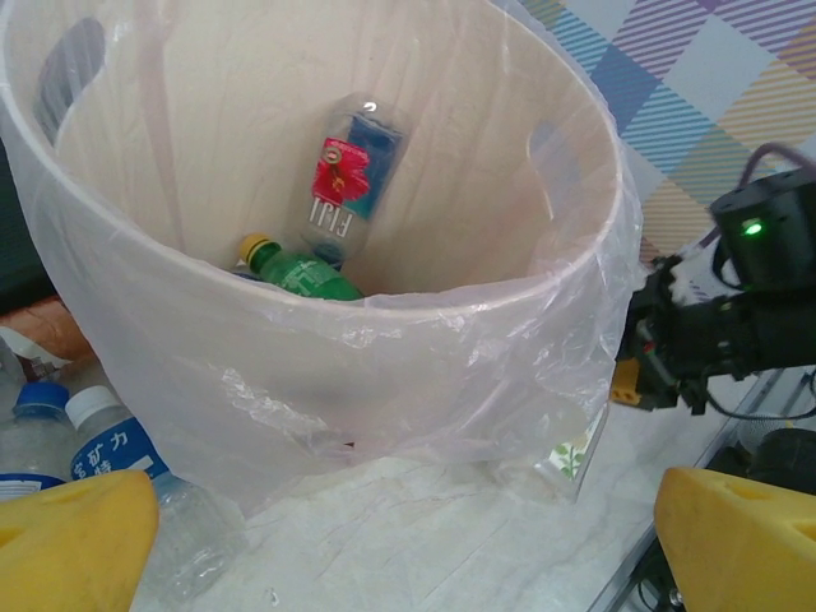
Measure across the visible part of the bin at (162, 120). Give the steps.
True size ≈ 22.5 cm
Edges: (41, 254), (636, 254)
Apparent size = 636 − 41 = 595 px
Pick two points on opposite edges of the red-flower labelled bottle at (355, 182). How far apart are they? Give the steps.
True size ≈ 5.4 cm
Edges: (317, 167), (383, 194)
Apparent size = √((383 − 317)² + (194 − 167)²) = 71 px
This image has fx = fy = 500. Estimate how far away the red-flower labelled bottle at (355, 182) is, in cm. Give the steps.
Distance from the camera = focal length × true size ÷ apparent size = 500 × 5.4 ÷ 71 = 38.0 cm
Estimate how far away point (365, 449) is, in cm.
17.3
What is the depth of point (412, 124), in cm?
36.8
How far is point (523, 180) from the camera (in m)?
0.315
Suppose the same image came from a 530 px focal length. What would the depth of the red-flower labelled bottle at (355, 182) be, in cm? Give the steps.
Distance from the camera = focal length × true size ÷ apparent size = 530 × 5.4 ÷ 71 = 40.3 cm
